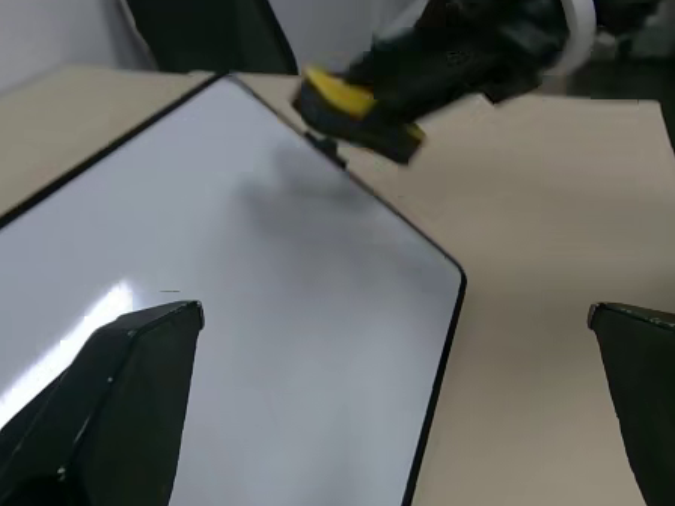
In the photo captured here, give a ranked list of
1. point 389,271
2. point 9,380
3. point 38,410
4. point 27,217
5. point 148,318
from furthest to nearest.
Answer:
point 389,271, point 27,217, point 9,380, point 148,318, point 38,410

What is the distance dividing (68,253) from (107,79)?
0.662m

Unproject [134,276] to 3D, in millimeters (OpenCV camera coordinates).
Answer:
(-85, 10, 249)

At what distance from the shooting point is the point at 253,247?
0.298m

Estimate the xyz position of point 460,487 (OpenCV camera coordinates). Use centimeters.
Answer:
(5.6, 10.7, 26.4)

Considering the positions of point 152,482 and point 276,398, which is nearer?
point 152,482

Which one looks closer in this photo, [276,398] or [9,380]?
[9,380]

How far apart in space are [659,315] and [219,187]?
0.252 m

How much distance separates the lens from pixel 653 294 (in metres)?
0.373

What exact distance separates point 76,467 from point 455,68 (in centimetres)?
24.5

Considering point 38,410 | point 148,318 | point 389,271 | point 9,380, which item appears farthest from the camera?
point 389,271

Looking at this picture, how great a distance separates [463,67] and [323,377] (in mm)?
154

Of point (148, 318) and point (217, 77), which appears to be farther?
point (217, 77)

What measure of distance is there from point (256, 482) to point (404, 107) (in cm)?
17.3

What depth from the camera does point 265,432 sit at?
238mm

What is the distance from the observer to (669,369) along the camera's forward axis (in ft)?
0.259

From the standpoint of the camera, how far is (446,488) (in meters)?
0.264

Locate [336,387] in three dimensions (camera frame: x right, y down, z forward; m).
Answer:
(0.000, 0.063, 0.272)

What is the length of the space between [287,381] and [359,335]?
56 millimetres

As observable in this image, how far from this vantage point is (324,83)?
276mm

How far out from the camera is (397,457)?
0.876ft

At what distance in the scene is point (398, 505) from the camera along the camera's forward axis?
251mm

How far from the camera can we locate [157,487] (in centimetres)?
7.9
